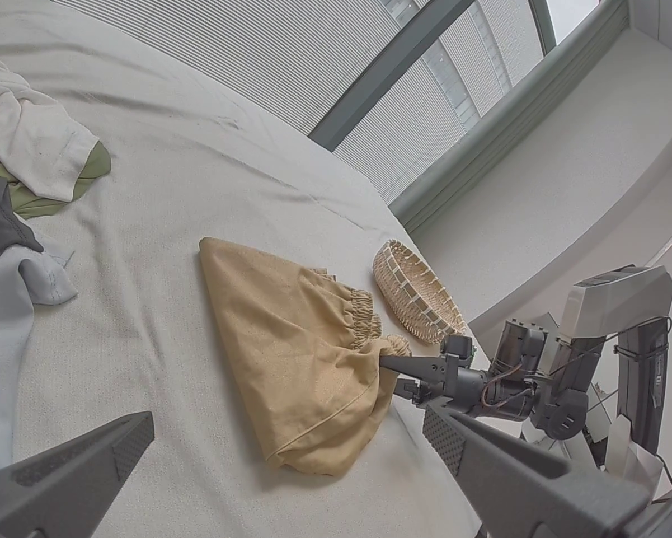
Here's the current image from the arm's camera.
**Question:** What is the depth value of the spot at pixel (137, 29)?
a: 37.5 centimetres
b: 20.1 centimetres
c: 10.8 centimetres
d: 69.8 centimetres
**Answer:** d

**Question:** What is the depth value of the spot at pixel (163, 160)?
a: 20.6 centimetres
b: 11.8 centimetres
c: 36.1 centimetres
d: 6.8 centimetres
**Answer:** c

**Question:** What is the depth value of the spot at pixel (479, 365)?
a: 58.8 centimetres
b: 90.3 centimetres
c: 24.8 centimetres
d: 38.2 centimetres
**Answer:** b

